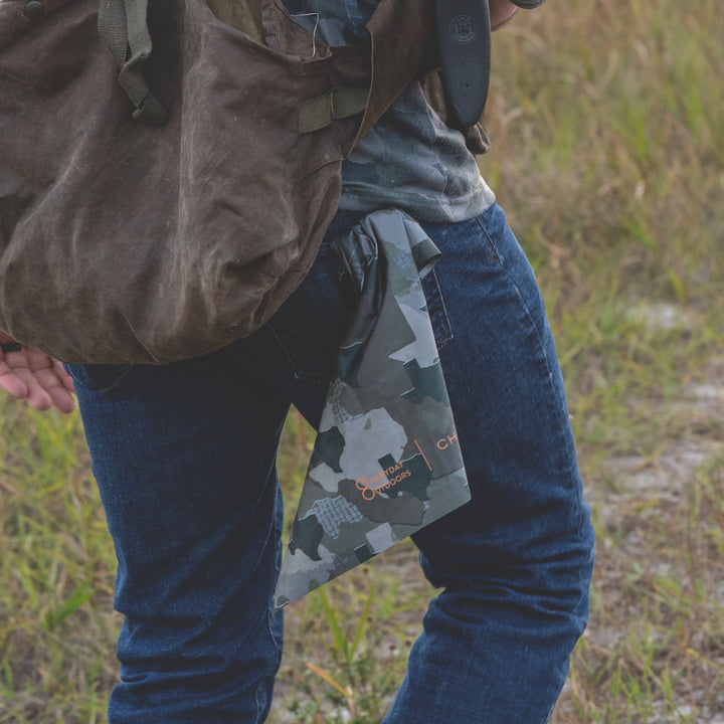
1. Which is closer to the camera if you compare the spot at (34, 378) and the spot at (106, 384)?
the spot at (106, 384)
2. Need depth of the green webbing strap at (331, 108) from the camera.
7.0 feet
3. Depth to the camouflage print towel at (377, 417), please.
7.4 feet
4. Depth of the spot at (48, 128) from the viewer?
7.0 feet
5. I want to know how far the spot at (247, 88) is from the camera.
6.7 feet
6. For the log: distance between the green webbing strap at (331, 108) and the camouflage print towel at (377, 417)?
1.4 feet
